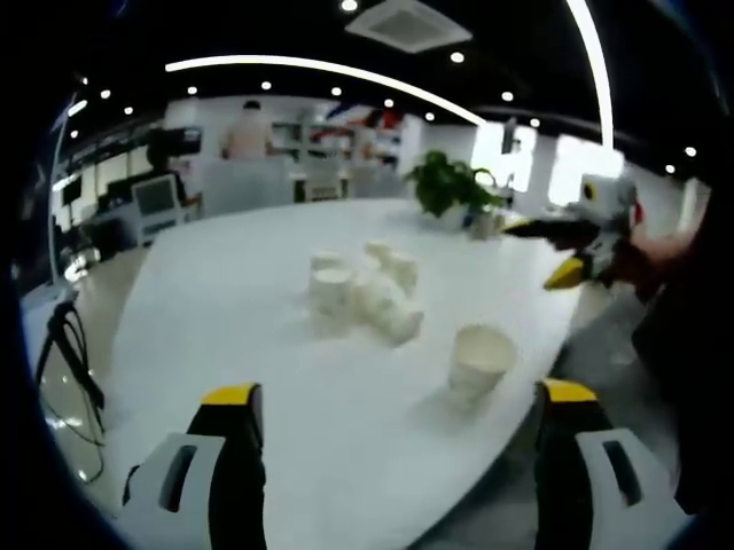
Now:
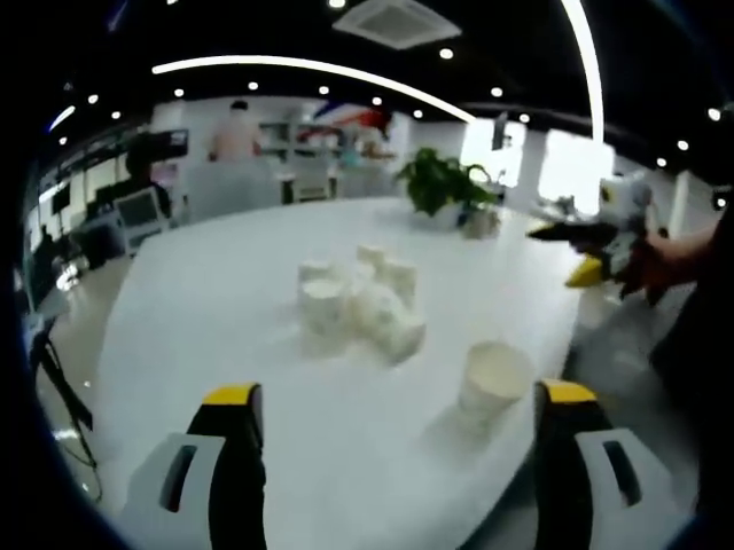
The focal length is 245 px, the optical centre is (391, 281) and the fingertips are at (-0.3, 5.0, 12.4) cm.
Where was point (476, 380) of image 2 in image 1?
[464, 359]
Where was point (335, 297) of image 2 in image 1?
[344, 283]
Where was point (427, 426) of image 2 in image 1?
[419, 405]
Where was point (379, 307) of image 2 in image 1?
[381, 296]
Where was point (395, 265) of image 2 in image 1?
[399, 259]
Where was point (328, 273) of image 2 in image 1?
[338, 263]
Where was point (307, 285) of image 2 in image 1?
[319, 273]
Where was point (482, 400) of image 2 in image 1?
[468, 376]
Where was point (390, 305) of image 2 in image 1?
[392, 293]
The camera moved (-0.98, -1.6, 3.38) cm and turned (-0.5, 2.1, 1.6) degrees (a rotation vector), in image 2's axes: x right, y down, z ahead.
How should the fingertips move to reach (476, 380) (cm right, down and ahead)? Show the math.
Match in image 1: (464, 359)
Lens distortion: too large to triangulate
Estimated depth ≈ 17.7 cm
Right of the camera ≈ 6.8 cm
Down from the camera ≈ 8.0 cm
Offset = (right, down, depth) − fingertips = (6.8, 8.0, 17.7) − (-0.3, 5.0, 12.4) = (7.1, 3.0, 5.3) cm
Between the fingers? no
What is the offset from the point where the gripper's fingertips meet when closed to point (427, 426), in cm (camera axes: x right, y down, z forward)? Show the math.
Match in image 1: (419, 405)
Lens distortion: too large to triangulate
Estimated depth ≈ 21.9 cm
Right of the camera ≈ 3.7 cm
Down from the camera ≈ 15.0 cm
Offset = (right, down, depth) − fingertips = (3.7, 15.0, 21.9) − (-0.3, 5.0, 12.4) = (4.0, 10.0, 9.5) cm
Between the fingers? no
